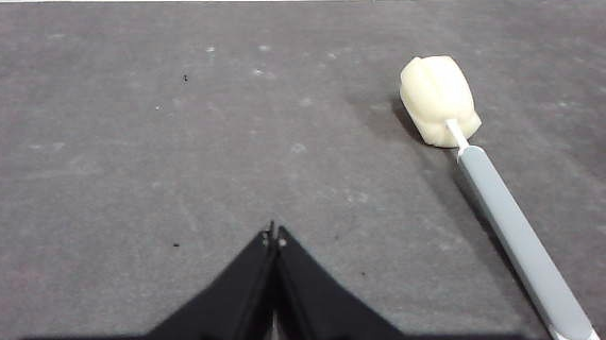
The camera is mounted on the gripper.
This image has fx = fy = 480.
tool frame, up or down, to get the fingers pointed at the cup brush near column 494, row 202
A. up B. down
B. down
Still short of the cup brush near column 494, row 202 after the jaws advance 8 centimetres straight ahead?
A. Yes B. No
A. Yes
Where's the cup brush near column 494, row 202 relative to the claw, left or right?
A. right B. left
A. right
